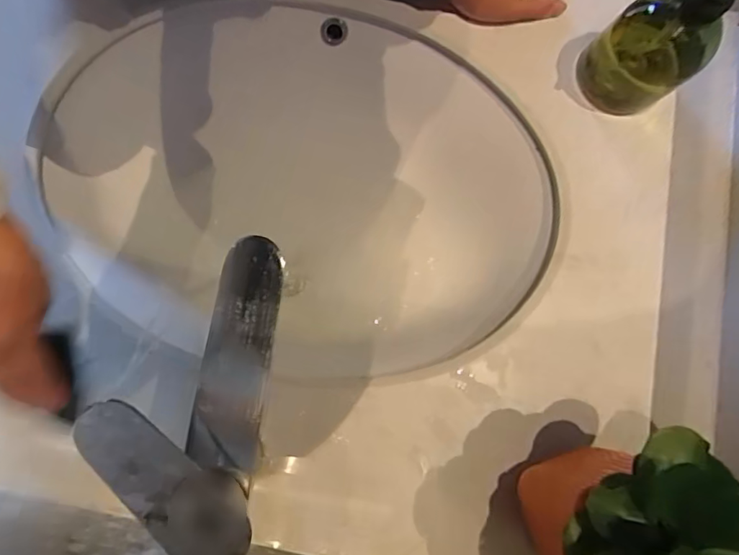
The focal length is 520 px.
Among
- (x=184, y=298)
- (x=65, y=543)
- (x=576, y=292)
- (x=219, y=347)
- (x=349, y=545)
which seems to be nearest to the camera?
(x=219, y=347)

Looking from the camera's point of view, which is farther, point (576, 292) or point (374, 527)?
point (576, 292)

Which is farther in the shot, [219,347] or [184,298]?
[184,298]

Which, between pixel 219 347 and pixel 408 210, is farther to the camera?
pixel 408 210

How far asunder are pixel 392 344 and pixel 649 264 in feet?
0.879

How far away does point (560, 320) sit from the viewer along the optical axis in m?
0.512

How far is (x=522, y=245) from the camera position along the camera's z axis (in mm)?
568

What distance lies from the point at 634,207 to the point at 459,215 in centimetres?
16.8

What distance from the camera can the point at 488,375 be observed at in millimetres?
500

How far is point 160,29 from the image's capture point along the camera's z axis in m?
0.518

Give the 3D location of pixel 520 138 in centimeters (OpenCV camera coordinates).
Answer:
(15.3, -14.7, 56.5)

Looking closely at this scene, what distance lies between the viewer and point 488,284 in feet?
1.918

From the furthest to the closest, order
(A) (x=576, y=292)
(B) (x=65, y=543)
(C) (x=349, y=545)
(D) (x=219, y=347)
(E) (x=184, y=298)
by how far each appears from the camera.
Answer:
(E) (x=184, y=298)
(A) (x=576, y=292)
(C) (x=349, y=545)
(B) (x=65, y=543)
(D) (x=219, y=347)

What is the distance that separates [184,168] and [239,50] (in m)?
0.150

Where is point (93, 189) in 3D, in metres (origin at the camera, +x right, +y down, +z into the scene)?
(-0.304, -0.097, 0.532)

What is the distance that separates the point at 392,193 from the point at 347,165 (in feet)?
0.214

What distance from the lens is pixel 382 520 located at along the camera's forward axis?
46.6cm

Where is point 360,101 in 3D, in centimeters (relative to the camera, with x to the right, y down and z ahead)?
(-1.3, -20.8, 61.0)

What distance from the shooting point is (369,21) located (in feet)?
1.795

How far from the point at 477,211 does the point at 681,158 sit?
0.196m

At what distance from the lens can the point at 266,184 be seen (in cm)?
63.7

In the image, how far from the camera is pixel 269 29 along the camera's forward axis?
1.829 feet

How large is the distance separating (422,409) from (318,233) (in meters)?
0.259
